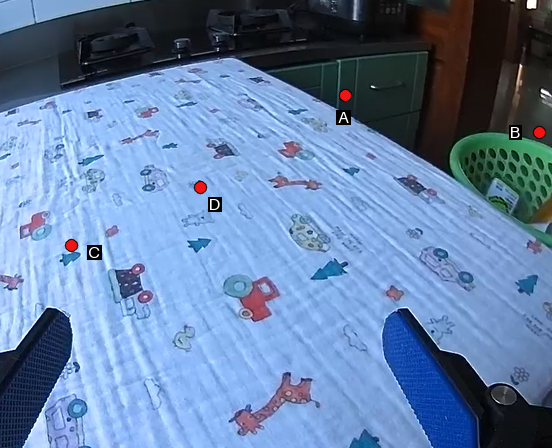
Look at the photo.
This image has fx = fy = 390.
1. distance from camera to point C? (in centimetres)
Approx. 30 cm
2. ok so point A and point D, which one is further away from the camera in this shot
Point A
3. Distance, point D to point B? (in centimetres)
Approx. 301 cm
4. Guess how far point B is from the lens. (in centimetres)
Approx. 242 cm
